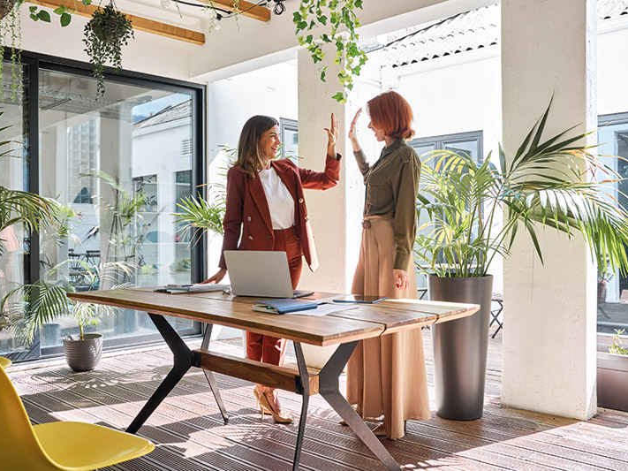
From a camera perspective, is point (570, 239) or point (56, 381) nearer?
point (570, 239)

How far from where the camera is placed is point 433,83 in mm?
7117

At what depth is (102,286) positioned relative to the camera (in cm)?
511

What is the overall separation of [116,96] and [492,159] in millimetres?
3862

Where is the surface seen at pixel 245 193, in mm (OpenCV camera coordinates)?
(-379, -228, 3338)

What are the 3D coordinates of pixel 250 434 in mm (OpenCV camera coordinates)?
(-322, 1007, 3073)

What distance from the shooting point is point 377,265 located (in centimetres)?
306

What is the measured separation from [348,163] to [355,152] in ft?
3.70

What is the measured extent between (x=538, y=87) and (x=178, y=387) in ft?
9.48

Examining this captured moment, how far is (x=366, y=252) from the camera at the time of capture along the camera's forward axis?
3.11 metres

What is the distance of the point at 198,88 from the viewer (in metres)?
5.73

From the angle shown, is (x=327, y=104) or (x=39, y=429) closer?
(x=39, y=429)

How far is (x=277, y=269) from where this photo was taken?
247cm

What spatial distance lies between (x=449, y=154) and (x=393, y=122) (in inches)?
27.9

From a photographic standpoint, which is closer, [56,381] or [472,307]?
[472,307]

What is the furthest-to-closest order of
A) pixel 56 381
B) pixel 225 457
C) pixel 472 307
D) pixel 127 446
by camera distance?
pixel 56 381 → pixel 225 457 → pixel 472 307 → pixel 127 446

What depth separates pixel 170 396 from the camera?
3.80 metres

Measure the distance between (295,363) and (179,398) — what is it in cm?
121

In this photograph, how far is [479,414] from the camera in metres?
3.33

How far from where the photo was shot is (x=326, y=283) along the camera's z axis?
4564 mm

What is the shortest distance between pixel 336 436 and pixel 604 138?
4541 millimetres

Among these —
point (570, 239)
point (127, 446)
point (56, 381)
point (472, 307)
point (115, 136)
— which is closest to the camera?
point (127, 446)

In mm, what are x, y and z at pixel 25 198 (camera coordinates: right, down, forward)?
(-1848, -237, 3865)
